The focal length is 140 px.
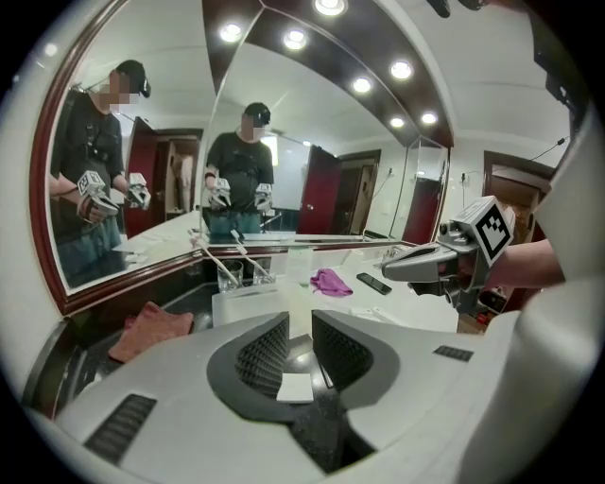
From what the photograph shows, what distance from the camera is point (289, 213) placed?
294.5 centimetres

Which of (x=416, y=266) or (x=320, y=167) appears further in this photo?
(x=320, y=167)

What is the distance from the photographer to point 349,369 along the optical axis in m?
0.061

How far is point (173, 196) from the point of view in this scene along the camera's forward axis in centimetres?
202.9

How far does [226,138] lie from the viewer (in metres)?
0.771

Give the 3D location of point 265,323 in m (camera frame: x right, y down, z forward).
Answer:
(-0.022, 0.056, 0.086)

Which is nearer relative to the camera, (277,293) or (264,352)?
(264,352)

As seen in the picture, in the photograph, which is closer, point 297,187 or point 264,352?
point 264,352

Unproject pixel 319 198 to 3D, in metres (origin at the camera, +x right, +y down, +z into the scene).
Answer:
(0.307, -0.615, 2.069)

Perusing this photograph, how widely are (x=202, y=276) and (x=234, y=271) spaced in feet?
0.376

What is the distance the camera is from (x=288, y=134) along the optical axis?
1.948 meters

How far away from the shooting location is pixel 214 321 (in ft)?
0.855

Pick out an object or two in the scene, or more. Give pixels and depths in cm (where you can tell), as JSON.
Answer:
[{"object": "packet", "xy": [294, 387]}, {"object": "tray", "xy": [236, 303], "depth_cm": 31.3}]

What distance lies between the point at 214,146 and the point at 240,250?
34.52 inches

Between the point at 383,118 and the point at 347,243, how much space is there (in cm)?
116.9

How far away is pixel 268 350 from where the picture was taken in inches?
3.03

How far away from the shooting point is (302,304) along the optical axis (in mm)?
347

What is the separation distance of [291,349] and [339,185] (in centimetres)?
241.6
